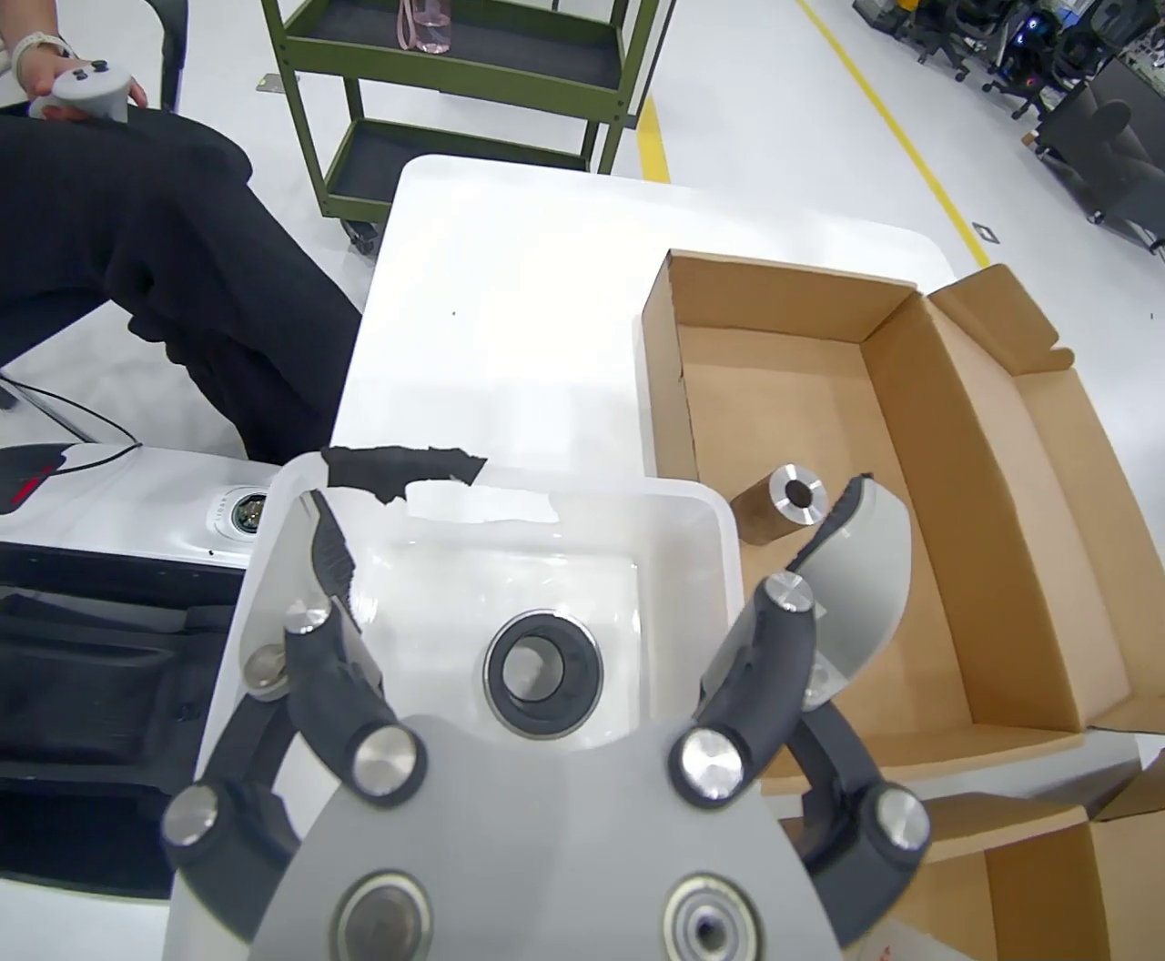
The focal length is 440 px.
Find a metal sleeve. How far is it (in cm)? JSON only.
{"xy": [774, 509], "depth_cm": 24.9}
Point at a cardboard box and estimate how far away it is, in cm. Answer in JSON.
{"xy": [941, 607], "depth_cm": 28.6}
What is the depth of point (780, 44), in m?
2.137
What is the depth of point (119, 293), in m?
0.378
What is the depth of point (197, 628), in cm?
51.5
